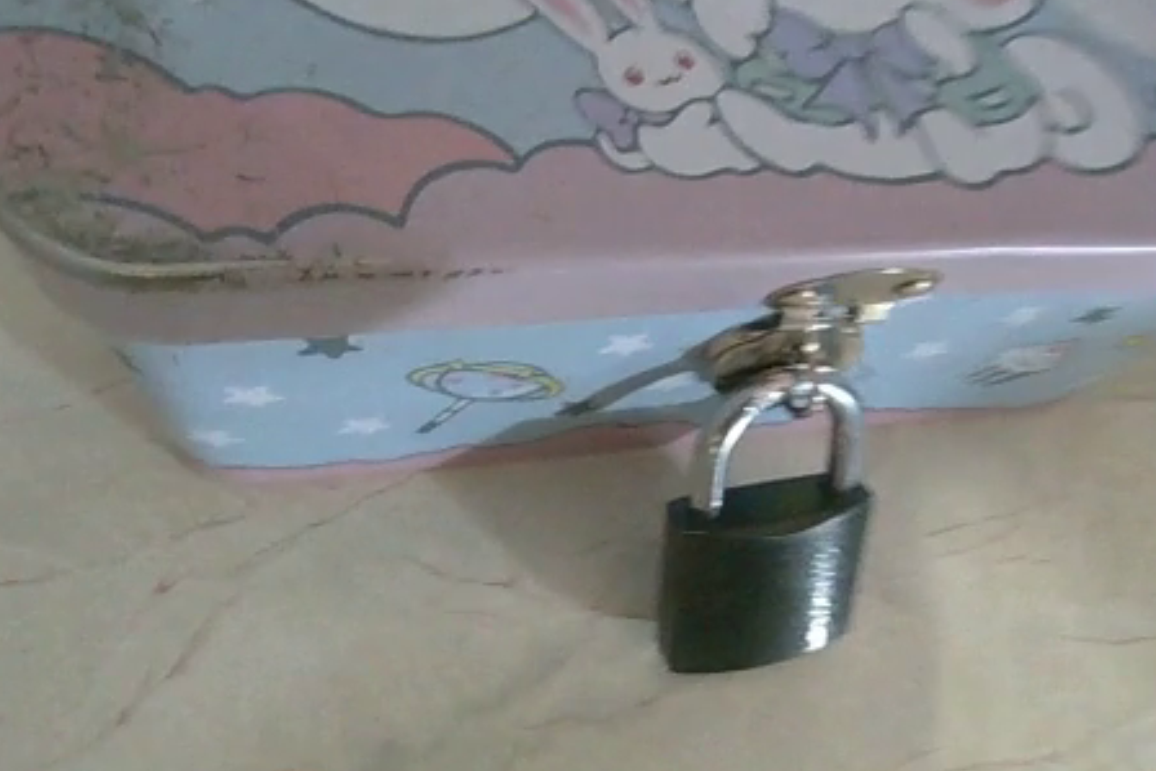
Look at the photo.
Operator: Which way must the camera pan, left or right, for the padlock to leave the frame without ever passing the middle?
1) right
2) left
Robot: 2
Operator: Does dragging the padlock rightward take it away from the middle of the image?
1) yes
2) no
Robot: 1
